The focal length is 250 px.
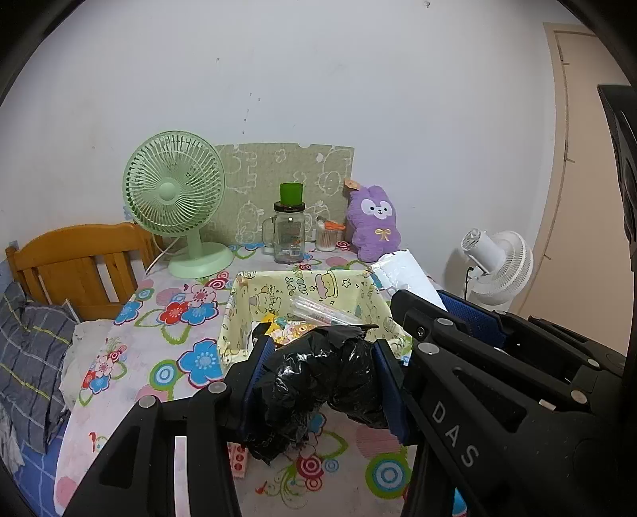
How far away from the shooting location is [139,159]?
0.318 m

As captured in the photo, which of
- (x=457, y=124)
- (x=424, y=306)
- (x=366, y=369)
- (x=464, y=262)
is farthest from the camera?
(x=464, y=262)

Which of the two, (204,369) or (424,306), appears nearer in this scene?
(424,306)

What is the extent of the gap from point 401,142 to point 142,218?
0.703 meters

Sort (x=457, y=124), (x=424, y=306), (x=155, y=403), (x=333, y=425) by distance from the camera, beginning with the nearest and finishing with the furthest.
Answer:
(x=155, y=403)
(x=424, y=306)
(x=333, y=425)
(x=457, y=124)

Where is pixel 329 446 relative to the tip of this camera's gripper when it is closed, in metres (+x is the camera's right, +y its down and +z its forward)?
(0.009, 0.150, 0.093)

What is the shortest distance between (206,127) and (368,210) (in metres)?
0.487

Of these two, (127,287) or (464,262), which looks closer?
(127,287)

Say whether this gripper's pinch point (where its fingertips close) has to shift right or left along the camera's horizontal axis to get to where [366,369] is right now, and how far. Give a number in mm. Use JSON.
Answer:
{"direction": "right", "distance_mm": 18}

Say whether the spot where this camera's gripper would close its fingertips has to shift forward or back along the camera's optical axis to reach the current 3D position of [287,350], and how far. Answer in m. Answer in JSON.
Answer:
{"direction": "back", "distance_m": 0.042}

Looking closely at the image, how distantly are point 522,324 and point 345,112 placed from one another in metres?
0.659

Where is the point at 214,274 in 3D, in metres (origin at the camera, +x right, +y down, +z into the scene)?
(-0.244, -0.009, 0.523)

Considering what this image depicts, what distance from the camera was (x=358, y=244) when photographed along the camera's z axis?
2.054 ft

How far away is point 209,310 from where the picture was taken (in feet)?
1.356

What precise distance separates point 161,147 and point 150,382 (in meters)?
0.389

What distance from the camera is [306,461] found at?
20.5 centimetres

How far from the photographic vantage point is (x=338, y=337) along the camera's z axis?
0.090m

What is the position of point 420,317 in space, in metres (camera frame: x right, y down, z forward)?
(0.046, 0.018, 0.107)

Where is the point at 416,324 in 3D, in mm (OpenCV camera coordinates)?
(44, 21, 105)

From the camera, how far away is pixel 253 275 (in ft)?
1.115

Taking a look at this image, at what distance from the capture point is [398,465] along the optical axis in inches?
7.83

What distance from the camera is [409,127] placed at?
599 millimetres

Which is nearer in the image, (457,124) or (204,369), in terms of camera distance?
(204,369)

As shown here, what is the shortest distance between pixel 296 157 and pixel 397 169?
0.996 feet

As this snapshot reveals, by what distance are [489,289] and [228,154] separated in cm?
90.6

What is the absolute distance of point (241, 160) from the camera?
0.569m

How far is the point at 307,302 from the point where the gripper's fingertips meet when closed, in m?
0.190
